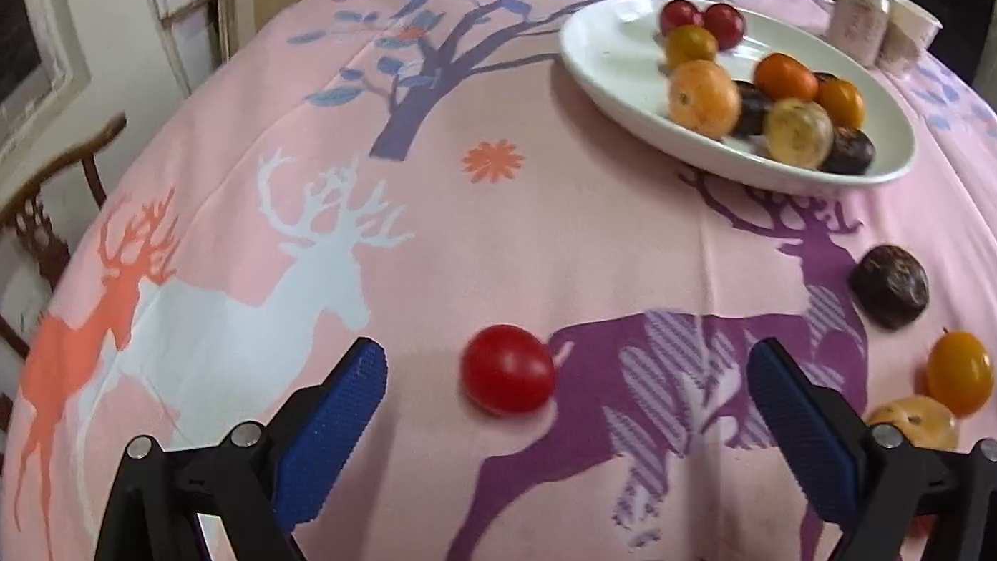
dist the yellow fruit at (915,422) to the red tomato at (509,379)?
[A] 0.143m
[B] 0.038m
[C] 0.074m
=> [A] 0.143m
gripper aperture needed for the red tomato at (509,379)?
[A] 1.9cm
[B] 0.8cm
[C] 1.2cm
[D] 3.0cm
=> [D] 3.0cm
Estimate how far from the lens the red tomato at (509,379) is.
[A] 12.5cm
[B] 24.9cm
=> [A] 12.5cm
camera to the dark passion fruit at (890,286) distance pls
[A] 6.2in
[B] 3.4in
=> [A] 6.2in
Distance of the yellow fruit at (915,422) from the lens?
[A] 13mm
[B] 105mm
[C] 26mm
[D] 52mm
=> [B] 105mm
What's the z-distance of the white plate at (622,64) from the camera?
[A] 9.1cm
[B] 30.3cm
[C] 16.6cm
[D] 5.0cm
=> [B] 30.3cm
